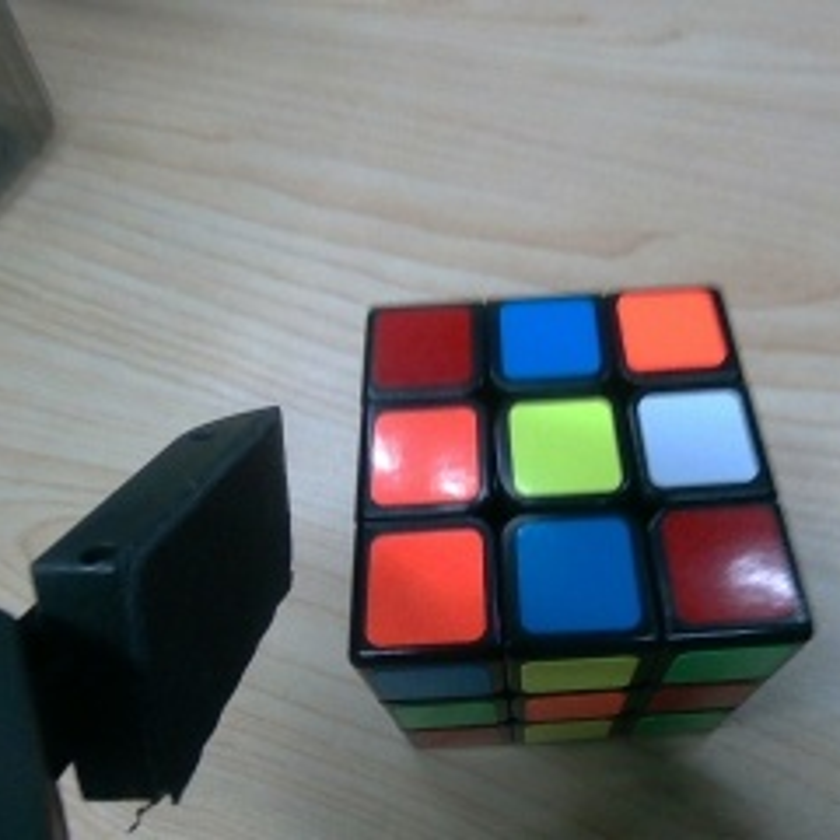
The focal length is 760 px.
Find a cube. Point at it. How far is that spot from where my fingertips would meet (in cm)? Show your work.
Where the fingertips would meet: at (565, 478), depth: about 11.2 cm
Cube: at (572, 509), depth: about 9.1 cm
Forward = object depth - fingertip depth = 9.1 - 11.2 = -2.1 cm
Right of the fingertips: about -0.1 cm
Down from the fingertips: about 0.2 cm
Total distance = sqrt(forward^2 + right^2 + down^2) = sqrt((-2.1)^2 + (-0.1)^2 + 0.2^2) = 2.1 cm
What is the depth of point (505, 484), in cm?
9.4
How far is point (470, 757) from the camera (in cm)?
13.5
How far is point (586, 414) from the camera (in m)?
0.106
